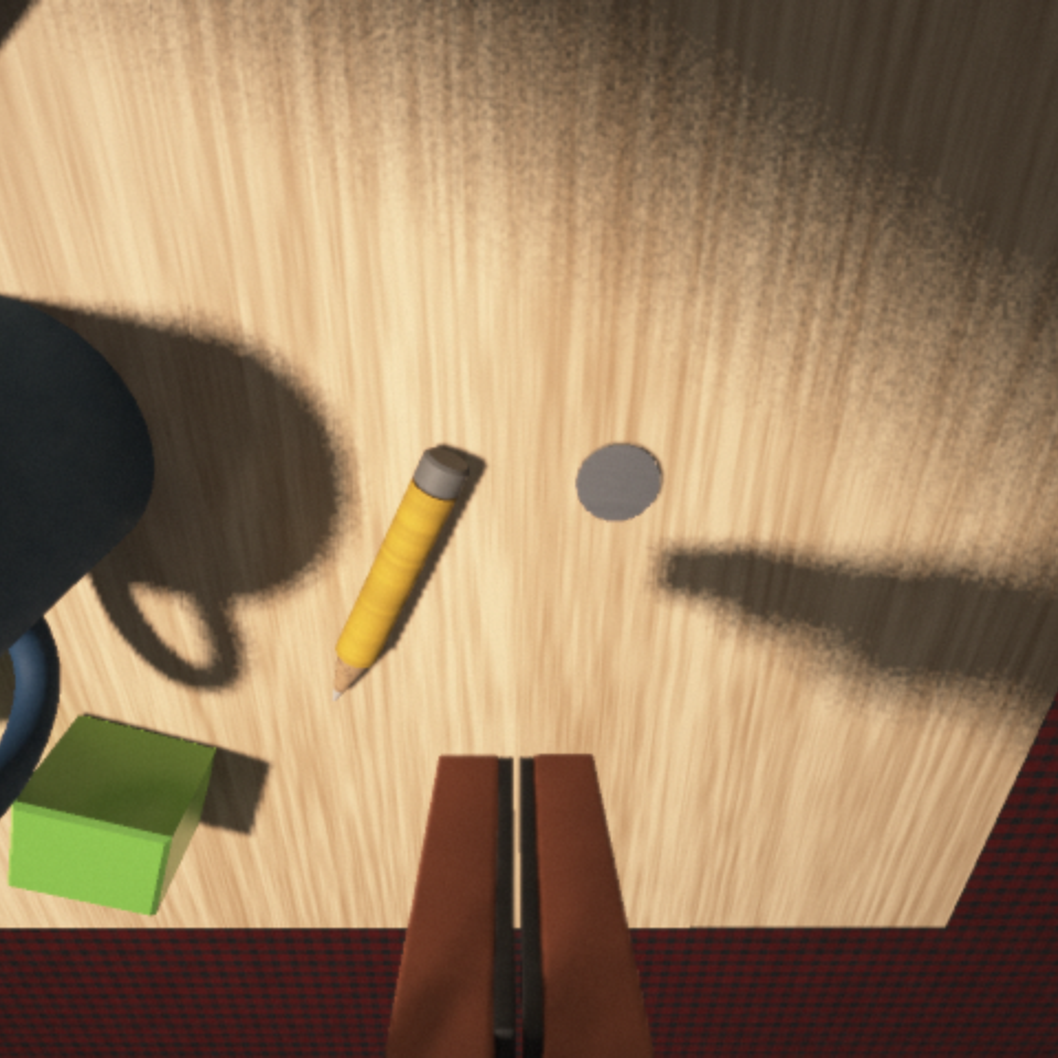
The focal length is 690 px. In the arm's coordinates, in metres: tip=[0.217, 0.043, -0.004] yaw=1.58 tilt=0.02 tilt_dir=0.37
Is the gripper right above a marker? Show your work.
Marker: at (397, 563)
Spot straight below the gripper: (511, 530)
Error right in the picture ≈ -0.029 m
Error up in the picture ≈ -0.003 m
Picture right, in the arm's axes = (cos(yaw), sin(yaw)) = (cos(1.58), sin(1.58)) = (-0.009, 1.000)
Picture up, in the arm's axes = (-sin(yaw), cos(yaw)) = (-1.000, -0.009)
Move = error right · picture right + error up · picture up = -0.029 · (-0.009, 1.000) + (-0.003) · (-1.000, -0.009) = (0.003, -0.029) m
Target = tip + move = (0.217, 0.043) + (0.003, -0.029) = (0.220, 0.014) m
Distance to move = √(0.003² + (-0.029)²) = 0.029 m
Lined up (within 0.02 m)? 0.029 ≥ 0.02, so no
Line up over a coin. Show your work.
Coin: at (618, 481)
Spot straight below the gripper: (511, 530)
Error right in the picture ≈ 0.028 m
Error up in the picture ≈ 0.015 m
Picture right, in the arm's axes = (cos(yaw), sin(yaw)) = (cos(1.58), sin(1.58)) = (-0.009, 1.000)
Picture up, in the arm's axes = (-sin(yaw), cos(yaw)) = (-1.000, -0.009)
Move = error right · picture right + error up · picture up = 0.028 · (-0.009, 1.000) + 0.015 · (-1.000, -0.009) = (-0.015, 0.028) m
Target = tip + move = (0.217, 0.043) + (-0.015, 0.028) = (0.202, 0.071) m
Distance to move = √((-0.015)² + 0.028²) = 0.032 m
Lined up already (within 0.02 m)? 0.032 ≥ 0.02, so no
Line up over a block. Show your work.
Block: at (109, 816)
Spot straight below the gripper: (511, 530)
Error right in the picture ≈ -0.112 m
Error up in the picture ≈ -0.071 m
Picture right, in the arm's axes = (cos(yaw), sin(yaw)) = (cos(1.58), sin(1.58)) = (-0.009, 1.000)
Picture up, in the arm's axes = (-sin(yaw), cos(yaw)) = (-1.000, -0.009)
Move = error right · picture right + error up · picture up = -0.112 · (-0.009, 1.000) + (-0.071) · (-1.000, -0.009) = (0.072, -0.111) m
Target = tip + move = (0.217, 0.043) + (0.072, -0.111) = (0.289, -0.068) m
Distance to move = √(0.072² + (-0.111)²) = 0.132 m
Lined up already (within 0.02 m)? 0.132 ≥ 0.02, so no
